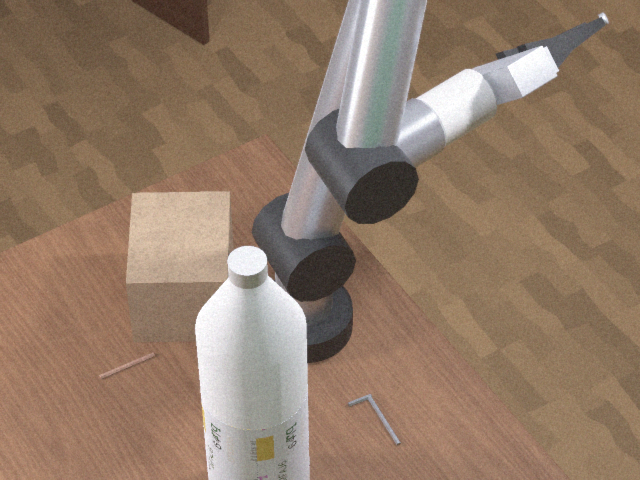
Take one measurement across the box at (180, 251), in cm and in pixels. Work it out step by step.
Physical size ≈ 14.1 cm
Opposite edges: (180, 192), (180, 341)
Size in the image = 341 − 192 = 149 px
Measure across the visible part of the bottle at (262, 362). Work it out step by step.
Physical size ≈ 8.6 cm
Opposite edges: (198, 364), (306, 362)
Size in the image = √((306 − 198)² + (364 − 362)²) = 108 px
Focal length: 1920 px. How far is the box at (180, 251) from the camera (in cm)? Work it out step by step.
Distance from the camera = focal length × physical size ÷ size in the image = 1920 × 14.1 ÷ 149 = 181.7 cm
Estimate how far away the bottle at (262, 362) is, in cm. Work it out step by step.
Distance from the camera = focal length × physical size ÷ size in the image = 1920 × 8.6 ÷ 108 = 152.9 cm
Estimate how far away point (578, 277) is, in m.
2.92
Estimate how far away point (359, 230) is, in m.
2.99
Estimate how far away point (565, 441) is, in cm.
271.4
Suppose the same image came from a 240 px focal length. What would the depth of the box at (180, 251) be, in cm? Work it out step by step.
Distance from the camera = focal length × physical size ÷ size in the image = 240 × 14.1 ÷ 149 = 22.7 cm
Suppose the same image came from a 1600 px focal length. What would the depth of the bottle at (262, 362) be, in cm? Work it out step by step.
Distance from the camera = focal length × physical size ÷ size in the image = 1600 × 8.6 ÷ 108 = 127.4 cm
